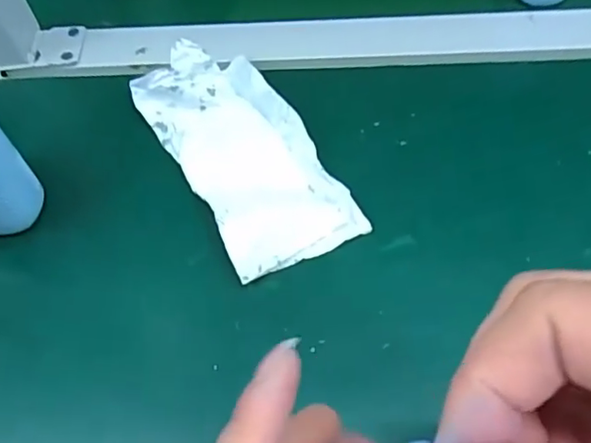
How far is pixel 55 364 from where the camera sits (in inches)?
10.96

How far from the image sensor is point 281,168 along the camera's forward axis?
317 millimetres

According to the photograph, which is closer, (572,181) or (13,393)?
(13,393)

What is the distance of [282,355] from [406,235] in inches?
6.64

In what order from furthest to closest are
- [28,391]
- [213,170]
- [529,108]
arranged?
1. [529,108]
2. [213,170]
3. [28,391]

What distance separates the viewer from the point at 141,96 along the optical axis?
1.140 feet

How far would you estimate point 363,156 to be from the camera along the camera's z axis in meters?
0.329

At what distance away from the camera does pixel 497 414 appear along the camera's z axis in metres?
0.115

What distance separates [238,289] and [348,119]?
0.129m

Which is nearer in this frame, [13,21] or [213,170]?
[213,170]

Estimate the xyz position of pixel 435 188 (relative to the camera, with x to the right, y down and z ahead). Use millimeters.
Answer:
(80, -19, 320)

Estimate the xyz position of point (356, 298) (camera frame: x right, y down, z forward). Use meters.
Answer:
(0.031, 0.039, 0.284)

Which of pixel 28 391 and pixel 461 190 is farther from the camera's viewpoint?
pixel 461 190

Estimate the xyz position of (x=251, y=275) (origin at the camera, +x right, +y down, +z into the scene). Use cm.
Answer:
(-2.2, 2.7, 28.4)

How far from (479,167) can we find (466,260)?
0.065m

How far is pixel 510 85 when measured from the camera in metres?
0.364

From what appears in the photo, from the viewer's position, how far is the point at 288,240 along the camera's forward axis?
295mm

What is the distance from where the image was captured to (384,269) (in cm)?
29.1

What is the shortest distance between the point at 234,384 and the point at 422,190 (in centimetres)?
14.8

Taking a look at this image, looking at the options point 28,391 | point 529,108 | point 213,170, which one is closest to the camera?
point 28,391

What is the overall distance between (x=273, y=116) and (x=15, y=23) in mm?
187

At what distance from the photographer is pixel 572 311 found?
109mm

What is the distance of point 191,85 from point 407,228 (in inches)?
6.07
